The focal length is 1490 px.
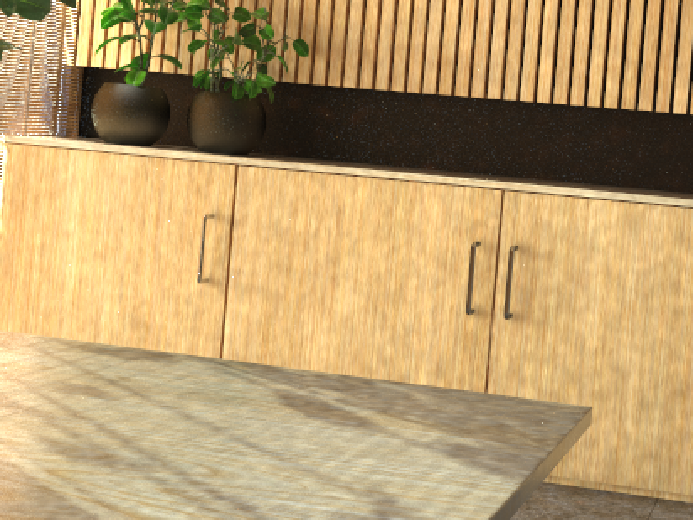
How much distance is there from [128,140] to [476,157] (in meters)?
1.68

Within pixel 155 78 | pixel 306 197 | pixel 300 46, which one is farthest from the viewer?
pixel 155 78

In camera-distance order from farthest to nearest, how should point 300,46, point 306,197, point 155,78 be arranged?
point 155,78
point 300,46
point 306,197

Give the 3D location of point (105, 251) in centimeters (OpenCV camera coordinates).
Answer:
(-111, -4, 702)

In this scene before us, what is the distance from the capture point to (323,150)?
7.51m

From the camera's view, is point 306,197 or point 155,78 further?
point 155,78

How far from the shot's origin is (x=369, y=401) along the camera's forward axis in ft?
9.84

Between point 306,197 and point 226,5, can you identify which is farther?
point 226,5

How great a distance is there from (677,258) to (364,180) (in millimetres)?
1412

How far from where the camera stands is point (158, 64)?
7.54 metres

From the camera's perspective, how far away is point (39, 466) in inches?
90.1

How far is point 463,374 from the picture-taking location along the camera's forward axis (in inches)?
257

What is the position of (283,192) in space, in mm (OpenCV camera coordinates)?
(-282, -305, 6737)

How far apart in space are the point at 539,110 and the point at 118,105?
2.01m

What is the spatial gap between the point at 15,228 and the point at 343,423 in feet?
15.3

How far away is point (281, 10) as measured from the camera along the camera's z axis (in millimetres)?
7325

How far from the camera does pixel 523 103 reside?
7.19 metres

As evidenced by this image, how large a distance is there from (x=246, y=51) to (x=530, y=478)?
17.0 ft

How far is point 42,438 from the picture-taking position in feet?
8.12

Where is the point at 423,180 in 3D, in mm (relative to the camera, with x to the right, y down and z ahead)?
(336, -347, 6521)

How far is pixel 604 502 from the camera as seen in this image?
620cm

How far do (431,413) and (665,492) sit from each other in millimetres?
3669
